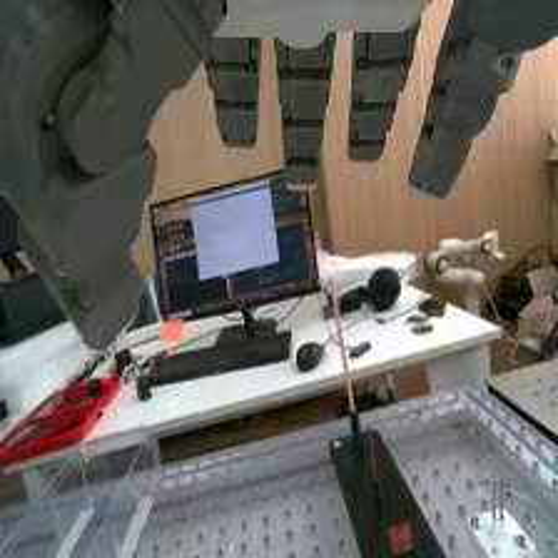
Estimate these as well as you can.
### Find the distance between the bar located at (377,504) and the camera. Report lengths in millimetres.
355 millimetres.

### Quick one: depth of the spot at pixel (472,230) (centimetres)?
Maybe 284.9 centimetres.

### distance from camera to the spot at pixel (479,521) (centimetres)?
Roughly 31.4 centimetres from the viewpoint.

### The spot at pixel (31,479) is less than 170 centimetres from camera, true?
yes

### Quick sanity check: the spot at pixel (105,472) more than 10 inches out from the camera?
yes

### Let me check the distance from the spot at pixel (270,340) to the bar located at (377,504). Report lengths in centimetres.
My estimate is 70.9 centimetres.

